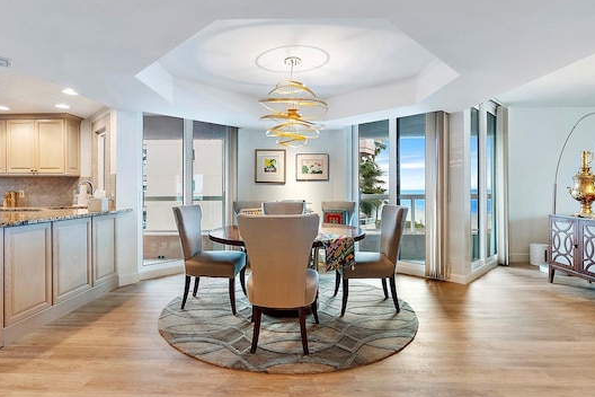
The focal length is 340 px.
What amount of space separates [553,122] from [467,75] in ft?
12.4

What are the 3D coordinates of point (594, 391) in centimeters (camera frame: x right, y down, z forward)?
(174, 113, 211)

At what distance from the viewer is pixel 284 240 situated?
7.67 feet

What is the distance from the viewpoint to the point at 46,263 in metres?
2.97

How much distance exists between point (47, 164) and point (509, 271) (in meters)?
7.02

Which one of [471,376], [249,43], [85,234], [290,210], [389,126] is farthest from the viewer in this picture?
[389,126]

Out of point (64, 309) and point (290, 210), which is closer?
point (64, 309)

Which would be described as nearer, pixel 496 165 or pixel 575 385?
pixel 575 385

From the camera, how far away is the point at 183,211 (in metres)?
3.43

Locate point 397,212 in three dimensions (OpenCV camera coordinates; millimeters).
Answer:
(952, 131, 3334)

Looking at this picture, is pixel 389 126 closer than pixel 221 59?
No

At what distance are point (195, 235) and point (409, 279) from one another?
289 centimetres

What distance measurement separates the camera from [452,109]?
4403 millimetres

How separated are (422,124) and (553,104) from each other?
2.31 meters

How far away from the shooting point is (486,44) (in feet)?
7.75

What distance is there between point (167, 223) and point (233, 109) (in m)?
1.90

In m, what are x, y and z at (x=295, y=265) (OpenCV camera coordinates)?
(-0.02, 0.46, 2.40)

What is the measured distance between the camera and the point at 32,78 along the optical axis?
11.3ft

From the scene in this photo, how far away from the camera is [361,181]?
219 inches

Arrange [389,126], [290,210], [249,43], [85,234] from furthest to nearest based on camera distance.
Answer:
1. [389,126]
2. [290,210]
3. [85,234]
4. [249,43]

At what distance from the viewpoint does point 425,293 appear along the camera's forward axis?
3.99 m

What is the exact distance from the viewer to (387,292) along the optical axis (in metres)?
3.72

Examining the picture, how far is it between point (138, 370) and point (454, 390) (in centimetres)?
198
